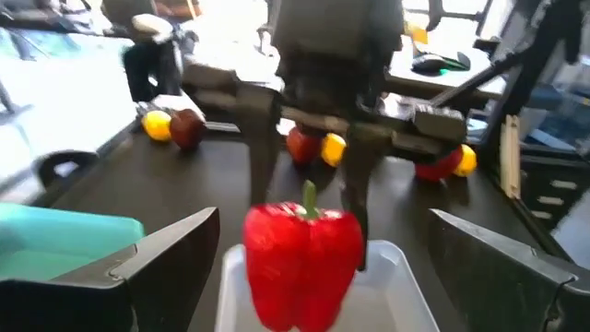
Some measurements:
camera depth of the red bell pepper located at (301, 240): 5 in.
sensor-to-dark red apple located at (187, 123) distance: 21 in.
